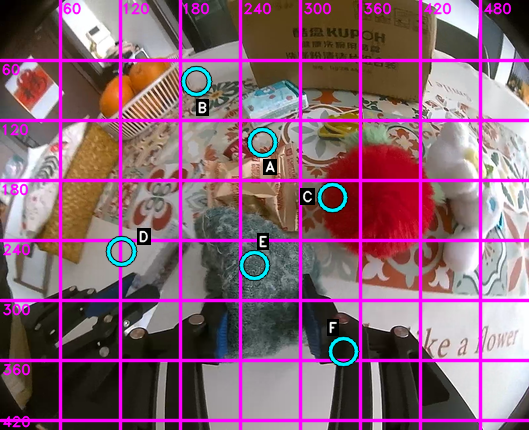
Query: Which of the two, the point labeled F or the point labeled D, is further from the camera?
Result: The point labeled D.
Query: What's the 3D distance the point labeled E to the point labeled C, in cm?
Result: Approx. 6.4 cm.
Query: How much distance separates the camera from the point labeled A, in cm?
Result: Approx. 21.3 cm.
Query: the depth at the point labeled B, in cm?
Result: Approx. 33.9 cm.
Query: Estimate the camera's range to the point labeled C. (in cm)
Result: Approx. 12.0 cm.
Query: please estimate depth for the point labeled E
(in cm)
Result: Approx. 9.3 cm.
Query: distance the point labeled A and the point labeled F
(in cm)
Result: Approx. 21.0 cm.
